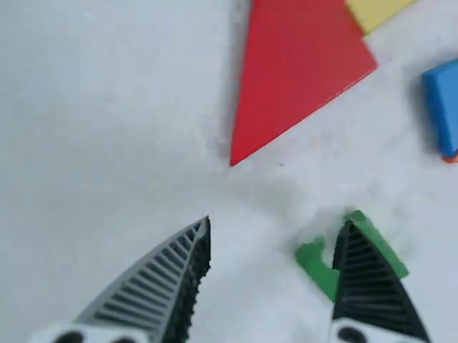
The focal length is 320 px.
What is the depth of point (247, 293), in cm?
15.3
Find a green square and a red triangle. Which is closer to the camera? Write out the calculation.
Green square: pixel (315, 261), depth ~ 13.7 cm
Red triangle: pixel (300, 64), depth ~ 11.6 cm
Depths: 11.6 < 13.7
Answer: red triangle
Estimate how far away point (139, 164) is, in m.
0.139
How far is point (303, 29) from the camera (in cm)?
11.3
